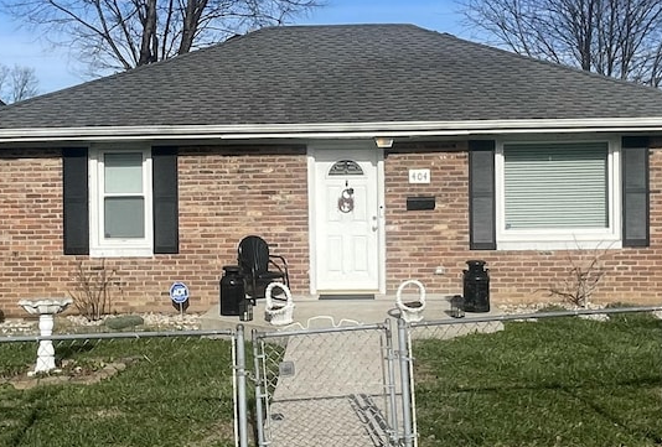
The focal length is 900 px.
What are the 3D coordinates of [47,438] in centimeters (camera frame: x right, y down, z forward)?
(-202, 154, 638)

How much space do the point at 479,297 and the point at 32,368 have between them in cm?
561

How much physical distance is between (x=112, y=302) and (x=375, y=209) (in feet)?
13.2

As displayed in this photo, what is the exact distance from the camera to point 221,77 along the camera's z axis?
14.6 m

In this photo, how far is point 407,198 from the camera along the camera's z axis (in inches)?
507

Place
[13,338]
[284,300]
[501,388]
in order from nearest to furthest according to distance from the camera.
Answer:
[13,338] → [501,388] → [284,300]

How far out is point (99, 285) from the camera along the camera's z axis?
1290cm

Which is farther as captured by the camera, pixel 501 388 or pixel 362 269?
pixel 362 269

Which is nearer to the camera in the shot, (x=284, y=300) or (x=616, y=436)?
(x=616, y=436)

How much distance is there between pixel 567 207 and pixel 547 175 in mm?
544

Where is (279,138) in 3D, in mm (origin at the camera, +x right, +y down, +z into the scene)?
(-711, -1181, 12476)

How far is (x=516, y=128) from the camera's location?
12210mm

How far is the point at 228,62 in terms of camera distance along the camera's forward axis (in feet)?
50.8

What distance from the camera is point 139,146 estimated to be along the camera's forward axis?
12.9 meters

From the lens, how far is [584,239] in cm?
1285

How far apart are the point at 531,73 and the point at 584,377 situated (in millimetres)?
7426

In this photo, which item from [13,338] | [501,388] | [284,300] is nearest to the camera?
[13,338]

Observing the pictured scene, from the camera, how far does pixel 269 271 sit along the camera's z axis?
12783 mm

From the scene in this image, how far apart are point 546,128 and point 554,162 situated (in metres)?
0.89

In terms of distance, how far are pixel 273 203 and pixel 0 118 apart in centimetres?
412

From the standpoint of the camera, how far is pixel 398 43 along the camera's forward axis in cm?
1641

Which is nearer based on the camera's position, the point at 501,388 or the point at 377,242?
the point at 501,388

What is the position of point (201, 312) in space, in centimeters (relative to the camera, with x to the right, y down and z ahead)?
(-184, 127, 1277)
